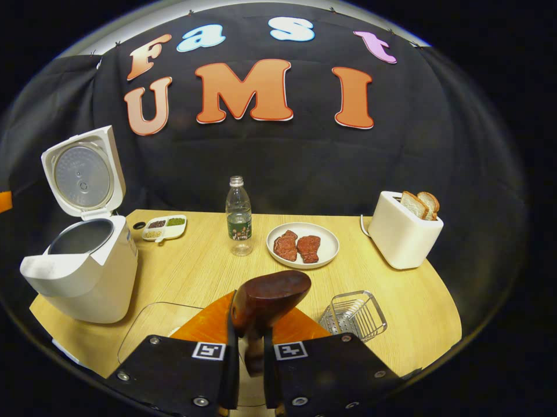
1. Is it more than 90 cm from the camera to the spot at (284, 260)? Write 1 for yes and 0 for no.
0
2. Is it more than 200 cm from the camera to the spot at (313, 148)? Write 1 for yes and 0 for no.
0
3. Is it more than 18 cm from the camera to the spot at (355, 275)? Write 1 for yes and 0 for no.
1
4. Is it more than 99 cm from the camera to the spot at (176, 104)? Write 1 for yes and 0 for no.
0
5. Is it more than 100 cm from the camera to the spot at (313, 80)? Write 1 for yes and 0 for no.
0
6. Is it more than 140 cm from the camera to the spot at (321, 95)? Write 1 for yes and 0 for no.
0
